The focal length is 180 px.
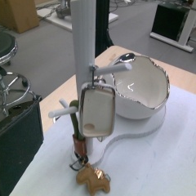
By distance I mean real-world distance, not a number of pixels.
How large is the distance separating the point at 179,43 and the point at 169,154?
5.977 feet

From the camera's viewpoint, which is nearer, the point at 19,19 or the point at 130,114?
the point at 130,114

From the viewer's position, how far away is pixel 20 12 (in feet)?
6.16

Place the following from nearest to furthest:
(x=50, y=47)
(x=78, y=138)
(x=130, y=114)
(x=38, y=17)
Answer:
(x=78, y=138)
(x=130, y=114)
(x=50, y=47)
(x=38, y=17)

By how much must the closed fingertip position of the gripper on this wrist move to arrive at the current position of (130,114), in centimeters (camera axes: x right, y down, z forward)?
(4.3, 2.2, 21.0)

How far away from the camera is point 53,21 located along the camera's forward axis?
2145 mm

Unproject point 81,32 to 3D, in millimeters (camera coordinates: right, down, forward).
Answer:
(-13, -54, 148)

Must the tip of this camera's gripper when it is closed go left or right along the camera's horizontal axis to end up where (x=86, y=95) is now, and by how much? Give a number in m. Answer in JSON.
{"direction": "left", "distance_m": 0.028}

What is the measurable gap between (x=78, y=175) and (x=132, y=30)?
6.850ft

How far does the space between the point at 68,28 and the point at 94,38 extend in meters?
2.05

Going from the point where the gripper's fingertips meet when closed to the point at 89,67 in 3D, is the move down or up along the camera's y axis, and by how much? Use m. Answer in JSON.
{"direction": "up", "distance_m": 0.037}

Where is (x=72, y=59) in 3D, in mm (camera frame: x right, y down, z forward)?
(-227, -358, 1655)

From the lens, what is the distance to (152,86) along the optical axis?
0.37 m

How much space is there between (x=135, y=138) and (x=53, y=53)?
153.6cm

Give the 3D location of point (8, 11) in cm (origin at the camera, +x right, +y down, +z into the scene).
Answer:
(-90.7, -87.7, 185.0)

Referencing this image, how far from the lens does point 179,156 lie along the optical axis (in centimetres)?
31.8

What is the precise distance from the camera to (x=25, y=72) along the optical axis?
150.2 centimetres

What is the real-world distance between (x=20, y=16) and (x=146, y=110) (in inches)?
79.76

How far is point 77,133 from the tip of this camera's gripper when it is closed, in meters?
0.14

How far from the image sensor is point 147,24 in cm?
223.9

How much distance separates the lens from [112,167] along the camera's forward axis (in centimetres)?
30.3

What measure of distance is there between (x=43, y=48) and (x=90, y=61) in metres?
1.74

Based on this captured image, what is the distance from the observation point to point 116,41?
1.91 m

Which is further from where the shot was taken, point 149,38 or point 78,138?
point 149,38

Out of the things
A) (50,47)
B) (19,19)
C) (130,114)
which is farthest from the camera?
(19,19)

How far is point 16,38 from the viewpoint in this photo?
6.246ft

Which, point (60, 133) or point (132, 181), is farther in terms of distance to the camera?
point (60, 133)
